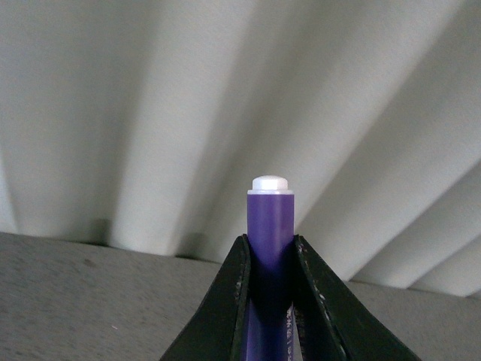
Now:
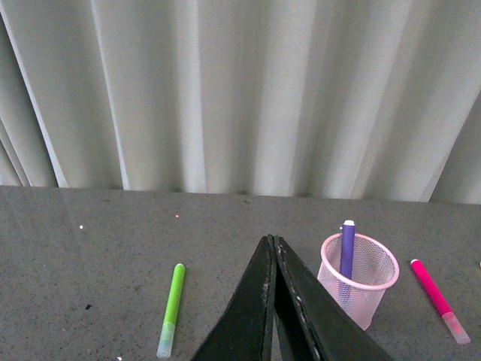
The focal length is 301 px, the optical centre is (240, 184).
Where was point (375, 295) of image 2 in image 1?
out of view
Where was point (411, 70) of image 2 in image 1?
[390, 120]
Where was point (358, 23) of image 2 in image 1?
[343, 18]
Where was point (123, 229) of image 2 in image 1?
out of view
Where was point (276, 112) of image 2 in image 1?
[161, 134]
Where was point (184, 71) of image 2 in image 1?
out of view
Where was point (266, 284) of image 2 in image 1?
on the gripper
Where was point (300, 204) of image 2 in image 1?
[180, 275]
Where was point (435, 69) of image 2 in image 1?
[420, 129]
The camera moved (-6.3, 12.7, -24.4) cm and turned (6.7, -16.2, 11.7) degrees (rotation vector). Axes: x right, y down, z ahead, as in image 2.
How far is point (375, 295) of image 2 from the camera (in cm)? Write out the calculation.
In image 1: out of view, so can't triangulate
Depth by eye ≈ 32.9 cm
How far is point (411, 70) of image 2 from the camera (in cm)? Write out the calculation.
In image 1: (390, 120)
Lens distortion: small
Corrected for the turn = (390, 120) rotated by (-6.7, 16.2, -11.7) degrees = (493, 103)
Parallax in x = 493 - 411 = 82 px
Pixels from centre = 493 - 240 = 253 px
Depth = (focal length × move right - pixels from centre × move ahead) / parallax = (301 × (-6.3) - 253 × (-24.4)) / 82 = (-1896.3 - (-6173.2)) / 82 = 4276.9 / 82 = 52.2 cm
